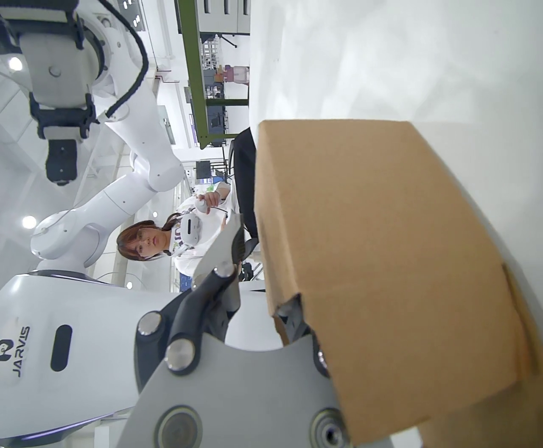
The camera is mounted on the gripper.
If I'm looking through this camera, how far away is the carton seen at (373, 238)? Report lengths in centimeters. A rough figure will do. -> 7
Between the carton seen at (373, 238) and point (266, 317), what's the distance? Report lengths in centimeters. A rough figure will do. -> 49
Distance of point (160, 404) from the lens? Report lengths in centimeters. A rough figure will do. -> 5
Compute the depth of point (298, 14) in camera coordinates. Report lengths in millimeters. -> 196
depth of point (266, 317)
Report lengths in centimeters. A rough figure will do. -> 48
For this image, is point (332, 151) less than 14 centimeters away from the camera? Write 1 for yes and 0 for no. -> 1
